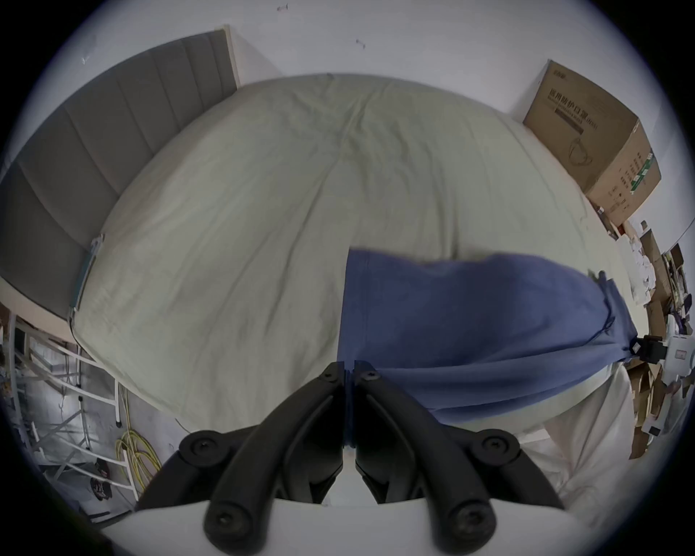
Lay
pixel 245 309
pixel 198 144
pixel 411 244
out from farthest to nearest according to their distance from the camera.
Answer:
pixel 198 144 > pixel 411 244 > pixel 245 309

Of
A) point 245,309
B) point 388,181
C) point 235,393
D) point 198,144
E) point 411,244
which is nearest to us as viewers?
point 235,393

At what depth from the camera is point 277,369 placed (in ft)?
0.492

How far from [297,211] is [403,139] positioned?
252 mm

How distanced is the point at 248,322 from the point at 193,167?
0.336 metres

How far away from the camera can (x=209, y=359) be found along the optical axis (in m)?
0.149

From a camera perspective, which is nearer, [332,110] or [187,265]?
[187,265]

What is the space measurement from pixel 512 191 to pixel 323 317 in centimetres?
38.7

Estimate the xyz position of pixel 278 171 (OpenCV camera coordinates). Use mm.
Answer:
(-99, -153, 257)

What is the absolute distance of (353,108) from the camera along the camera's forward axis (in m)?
0.372

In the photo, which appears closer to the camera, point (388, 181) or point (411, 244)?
point (411, 244)

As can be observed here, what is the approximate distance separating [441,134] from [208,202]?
0.456m

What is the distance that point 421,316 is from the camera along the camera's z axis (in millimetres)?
180

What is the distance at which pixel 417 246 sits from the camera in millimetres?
208

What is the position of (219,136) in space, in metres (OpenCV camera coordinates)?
(-0.283, -0.315, 0.325)

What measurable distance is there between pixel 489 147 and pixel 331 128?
368mm

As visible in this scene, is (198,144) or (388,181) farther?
(198,144)

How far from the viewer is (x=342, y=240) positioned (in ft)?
0.676

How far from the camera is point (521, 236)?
229 mm

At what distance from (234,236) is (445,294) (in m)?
0.234

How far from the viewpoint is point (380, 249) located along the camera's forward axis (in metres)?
0.204

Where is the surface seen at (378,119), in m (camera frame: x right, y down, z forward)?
(0.064, -0.332, 0.344)

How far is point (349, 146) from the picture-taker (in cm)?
28.8
